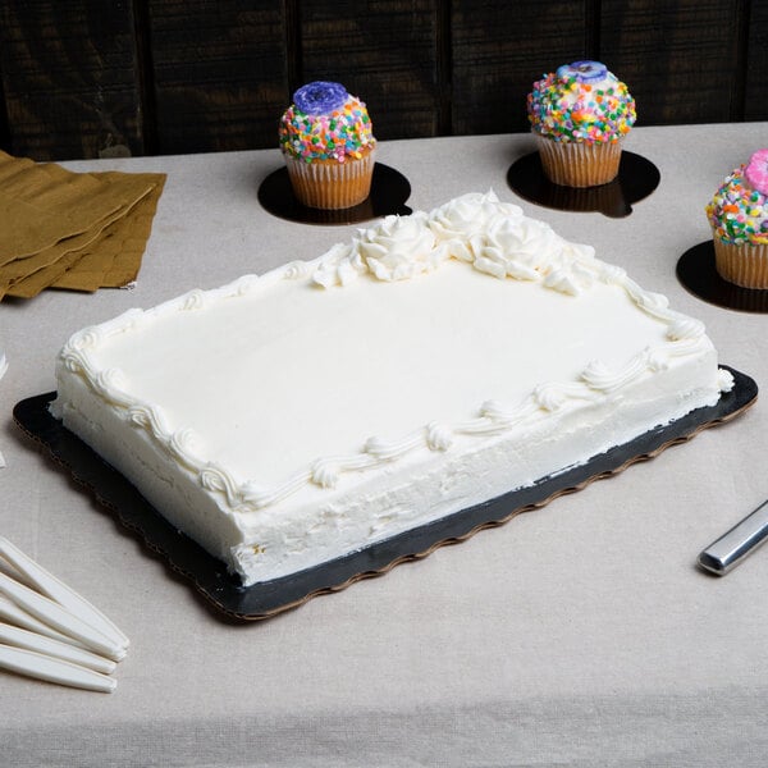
1. I want to know how far the frosting swirl on cupcake at column 581, row 104 is from the camera.
The depth is 131 cm.
2. Tell me the distance between the frosting swirl on cupcake at column 581, row 104 and the cupcake at column 328, row 146.
About 16 cm.
3. Checking: how far is the kraft paper napkin at column 117, row 248 from my camera right now?
I'd estimate 130 cm.
